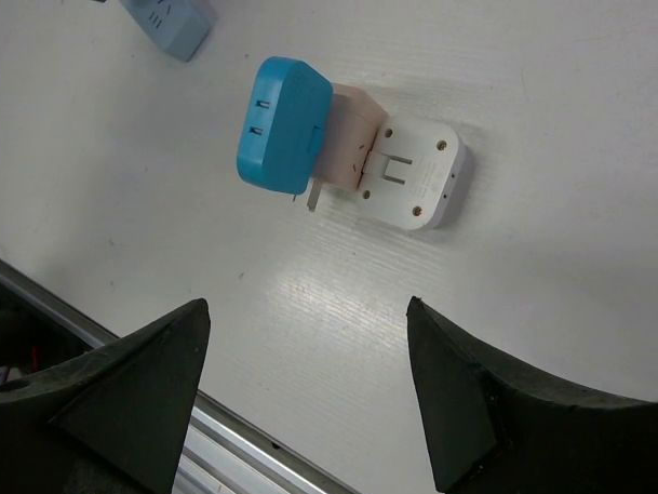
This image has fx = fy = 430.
Could you check whether the gripper is right or left of the blue adapter @ (282, 137) in this image?
right

Sideways direction to move the gripper toward the white adapter @ (414, 162)?
right

Does moving the gripper forward 7.8 cm result in the fingertips passing the white adapter @ (414, 162)? Return a boolean.
false

is the light blue charger plug @ (176, 24) to the right of the robot's gripper? Return a boolean.
false

